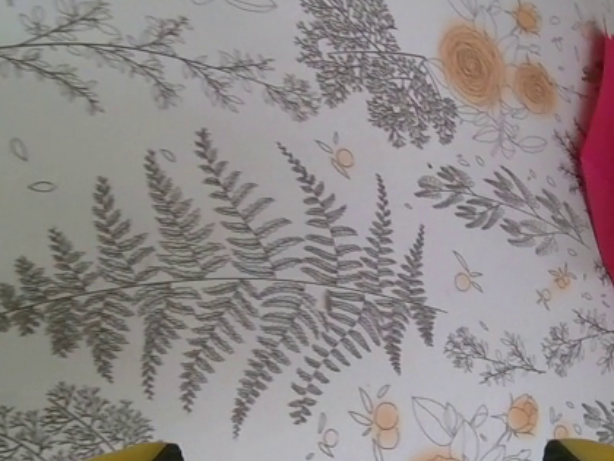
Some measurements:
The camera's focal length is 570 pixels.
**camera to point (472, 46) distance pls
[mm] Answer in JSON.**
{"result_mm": 269}

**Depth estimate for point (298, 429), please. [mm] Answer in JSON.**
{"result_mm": 194}

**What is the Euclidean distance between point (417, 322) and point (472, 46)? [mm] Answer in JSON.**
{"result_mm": 137}

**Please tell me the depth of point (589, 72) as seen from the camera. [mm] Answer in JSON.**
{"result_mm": 309}

